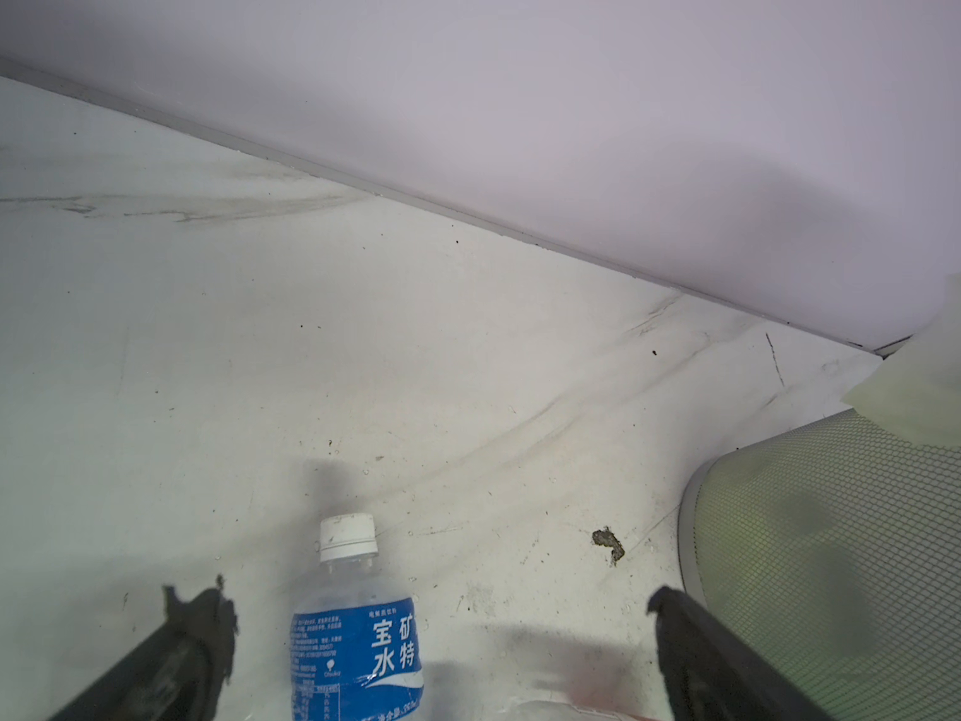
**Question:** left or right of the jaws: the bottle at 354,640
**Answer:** left

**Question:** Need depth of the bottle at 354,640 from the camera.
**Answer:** 19.8 cm

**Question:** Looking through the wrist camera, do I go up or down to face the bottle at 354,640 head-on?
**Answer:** down

